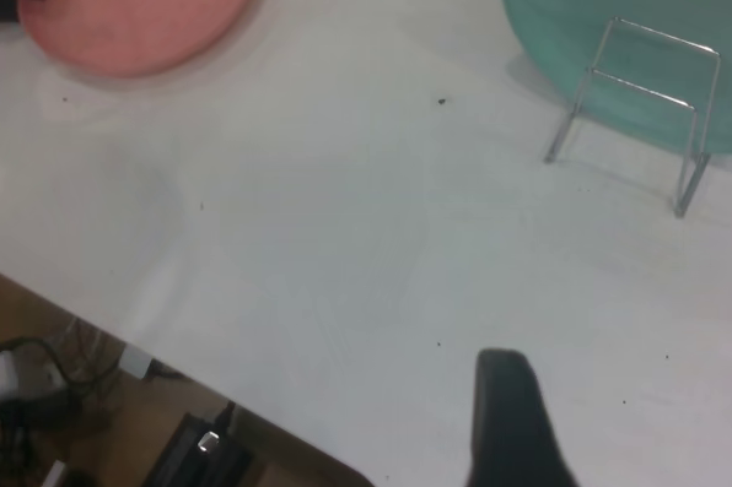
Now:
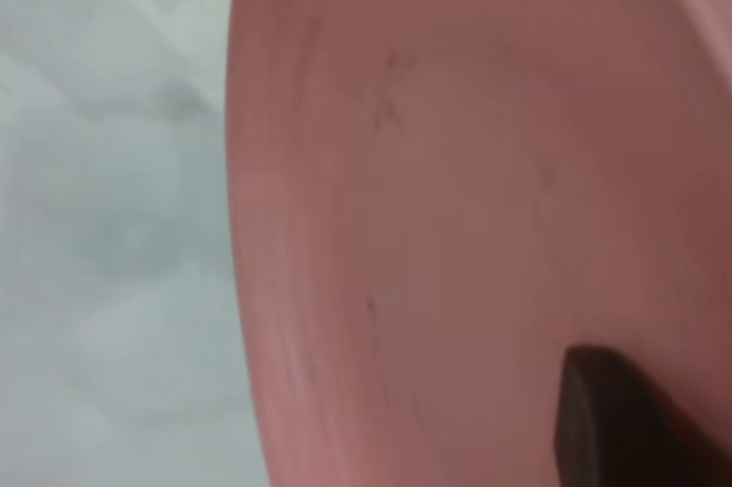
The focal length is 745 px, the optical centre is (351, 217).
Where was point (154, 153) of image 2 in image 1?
[208, 94]
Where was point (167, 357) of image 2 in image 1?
[297, 213]
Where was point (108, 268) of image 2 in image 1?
[222, 179]
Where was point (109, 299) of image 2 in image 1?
[236, 197]
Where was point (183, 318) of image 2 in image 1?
[293, 185]
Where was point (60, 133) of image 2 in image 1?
[131, 111]
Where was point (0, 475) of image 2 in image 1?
[230, 328]
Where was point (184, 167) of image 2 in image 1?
[235, 93]
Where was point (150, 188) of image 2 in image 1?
[219, 117]
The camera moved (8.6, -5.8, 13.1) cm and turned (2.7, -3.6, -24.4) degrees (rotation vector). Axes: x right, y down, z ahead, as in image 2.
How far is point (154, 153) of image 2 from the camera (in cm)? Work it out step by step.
Match in image 1: (208, 94)
Lens distortion: small
Without the rotation = (208, 94) rotated by (-2.7, 3.6, 24.4) degrees = (311, 92)
Disparity in x = 311 - 154 = 157 px
Pixels from centre = 311 - 351 = -40 px
Depth = (focal length × move right - pixels from centre × move ahead) / disparity = (745 × 8.6 - (-40) × 13.1) / 157 = (6407 - (-524)) / 157 = 6931 / 157 = 44.1 cm
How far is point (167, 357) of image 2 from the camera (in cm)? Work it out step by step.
Match in image 1: (297, 213)
Lens distortion: small
Without the rotation = (297, 213) rotated by (-2.7, 3.6, 24.4) degrees = (342, 235)
Disparity in x = 342 - 167 = 175 px
Pixels from centre = 342 - 351 = -9 px
Depth = (focal length × move right - pixels from centre × move ahead) / disparity = (745 × 8.6 - (-9) × 13.1) / 175 = (6407 - (-117.9)) / 175 = 6524.9 / 175 = 37.3 cm
